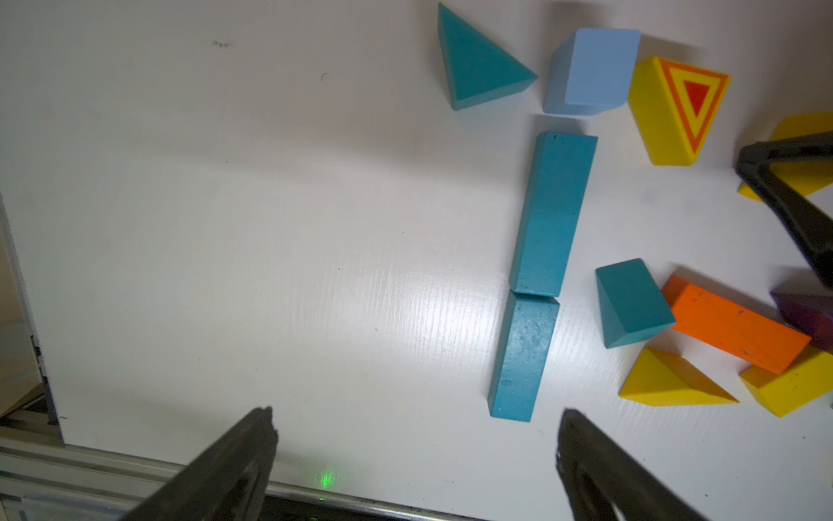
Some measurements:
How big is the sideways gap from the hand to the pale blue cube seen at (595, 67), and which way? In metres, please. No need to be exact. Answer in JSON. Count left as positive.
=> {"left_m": -0.08}
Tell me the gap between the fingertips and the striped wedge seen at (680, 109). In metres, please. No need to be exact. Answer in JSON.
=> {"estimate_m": 0.18}
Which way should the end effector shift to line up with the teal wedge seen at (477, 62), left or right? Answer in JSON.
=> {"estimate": "right"}
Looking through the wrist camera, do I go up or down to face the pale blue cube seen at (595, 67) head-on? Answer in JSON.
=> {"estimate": "up"}
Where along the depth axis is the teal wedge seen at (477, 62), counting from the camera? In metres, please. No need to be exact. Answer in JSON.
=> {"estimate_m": 0.14}
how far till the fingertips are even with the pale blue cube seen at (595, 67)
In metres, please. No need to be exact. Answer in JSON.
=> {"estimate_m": 0.10}
